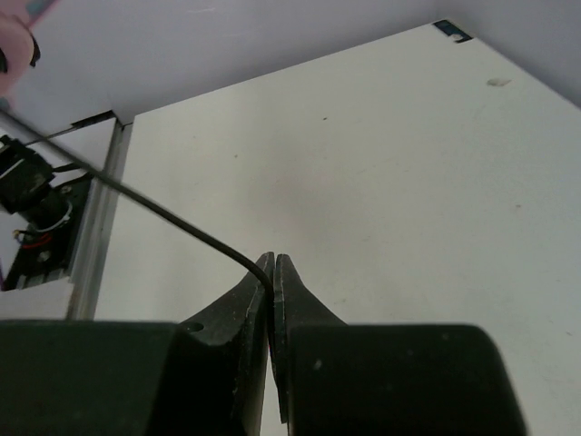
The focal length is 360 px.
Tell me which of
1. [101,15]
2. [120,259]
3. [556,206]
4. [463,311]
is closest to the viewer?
[463,311]

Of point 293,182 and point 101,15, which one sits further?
point 101,15

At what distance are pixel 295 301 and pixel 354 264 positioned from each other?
32.3cm

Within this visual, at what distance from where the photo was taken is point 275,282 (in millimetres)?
111

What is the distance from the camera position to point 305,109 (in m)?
0.64

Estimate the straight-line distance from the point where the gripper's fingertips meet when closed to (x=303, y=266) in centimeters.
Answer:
27.6

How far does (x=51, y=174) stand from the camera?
0.52 meters

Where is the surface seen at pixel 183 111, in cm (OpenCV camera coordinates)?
(-22.3, -23.3, 73.7)

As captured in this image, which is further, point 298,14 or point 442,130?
point 298,14

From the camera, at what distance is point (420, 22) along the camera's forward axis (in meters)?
0.77

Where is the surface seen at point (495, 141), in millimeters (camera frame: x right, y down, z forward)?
(281, -113, 484)

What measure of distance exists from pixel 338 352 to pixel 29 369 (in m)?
0.03

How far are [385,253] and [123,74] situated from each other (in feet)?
2.16

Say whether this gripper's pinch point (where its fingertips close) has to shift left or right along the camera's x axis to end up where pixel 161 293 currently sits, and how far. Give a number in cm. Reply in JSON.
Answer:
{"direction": "left", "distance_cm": 15.6}

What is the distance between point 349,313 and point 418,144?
281mm

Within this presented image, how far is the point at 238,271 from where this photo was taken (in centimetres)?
43.9

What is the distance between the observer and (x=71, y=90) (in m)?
0.73

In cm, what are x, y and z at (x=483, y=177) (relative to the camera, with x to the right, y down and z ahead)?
(24.5, -5.8, 44.8)

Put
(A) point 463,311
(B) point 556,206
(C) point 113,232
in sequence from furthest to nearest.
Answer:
(C) point 113,232, (B) point 556,206, (A) point 463,311

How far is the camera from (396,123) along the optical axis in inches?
21.87

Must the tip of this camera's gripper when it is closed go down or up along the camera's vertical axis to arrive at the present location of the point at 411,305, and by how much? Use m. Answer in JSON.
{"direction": "down", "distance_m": 0.067}

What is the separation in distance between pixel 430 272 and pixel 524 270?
0.09m

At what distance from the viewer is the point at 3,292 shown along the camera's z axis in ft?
1.67

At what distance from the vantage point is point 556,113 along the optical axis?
0.49 m

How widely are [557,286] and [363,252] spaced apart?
19.1cm

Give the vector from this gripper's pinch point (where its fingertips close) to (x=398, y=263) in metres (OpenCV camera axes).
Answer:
(0.127, 0.028, 0.247)
